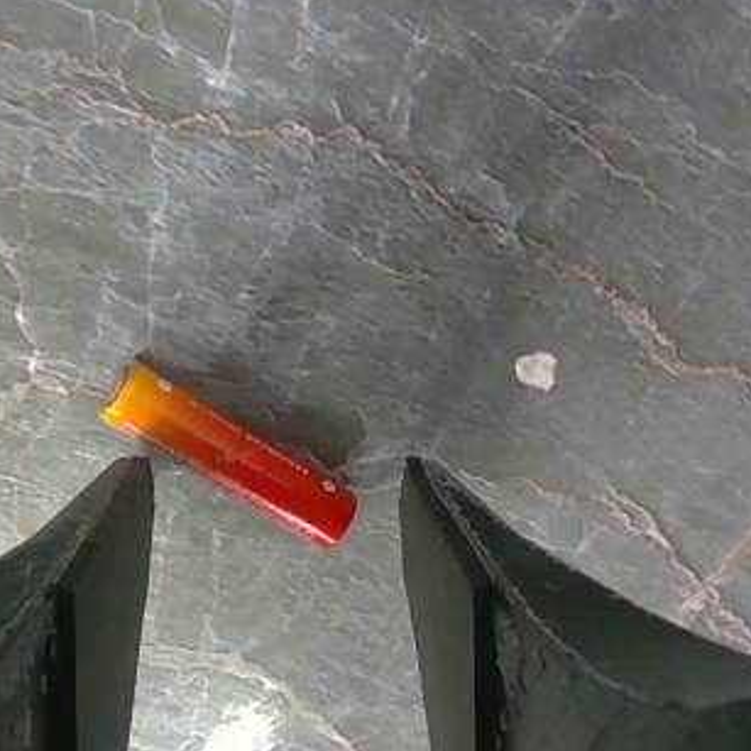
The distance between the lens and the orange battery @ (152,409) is 0.14 m.
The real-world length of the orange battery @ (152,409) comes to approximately 0.04 m.
